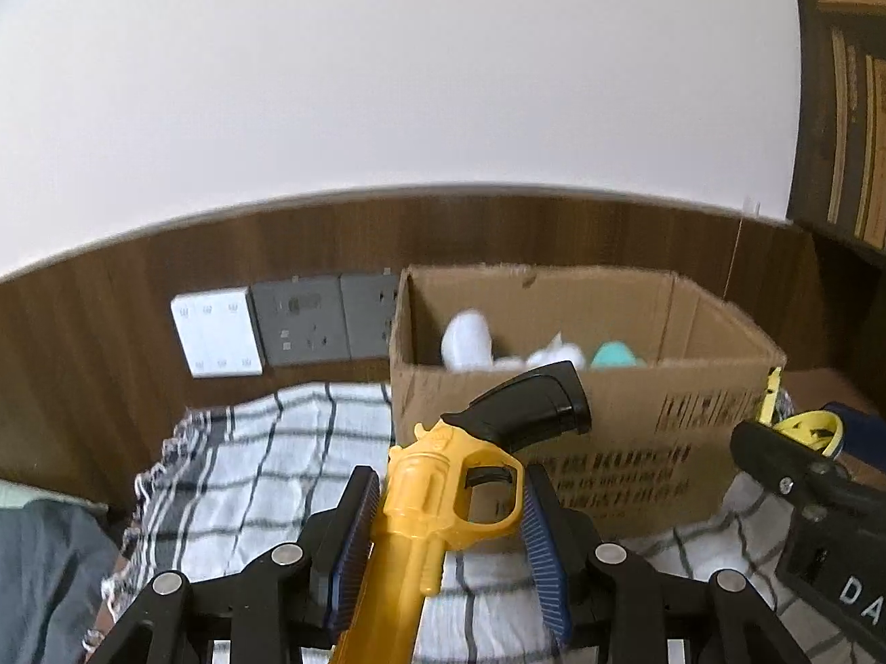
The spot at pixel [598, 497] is 5cm above the table.
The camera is 26cm above the table.
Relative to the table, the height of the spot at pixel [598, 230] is 15cm.
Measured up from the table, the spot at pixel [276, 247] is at 15cm.
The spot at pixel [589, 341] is 7cm above the table.
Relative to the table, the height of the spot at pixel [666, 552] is 0cm.
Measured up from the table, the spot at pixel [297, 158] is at 22cm.
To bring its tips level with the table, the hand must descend 15cm.
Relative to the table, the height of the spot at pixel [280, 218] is 18cm.
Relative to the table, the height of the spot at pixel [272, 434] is 0cm.
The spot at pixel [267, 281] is 12cm above the table.
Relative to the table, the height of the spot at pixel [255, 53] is 34cm.
